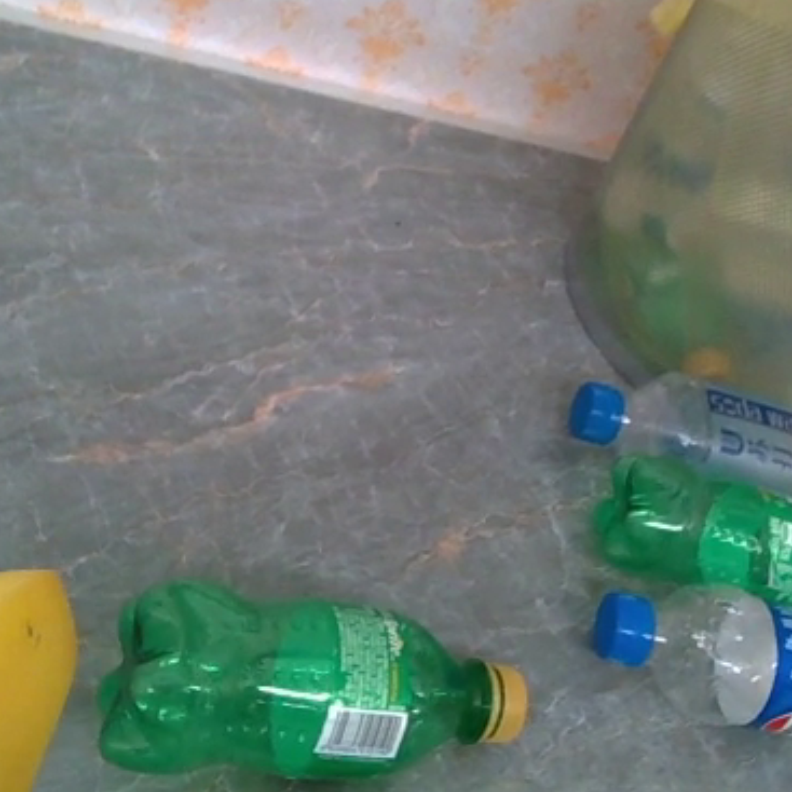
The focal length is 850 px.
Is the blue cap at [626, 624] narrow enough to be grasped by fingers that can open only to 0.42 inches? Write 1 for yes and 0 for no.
0
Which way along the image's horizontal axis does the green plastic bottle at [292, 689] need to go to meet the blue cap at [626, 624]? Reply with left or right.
right
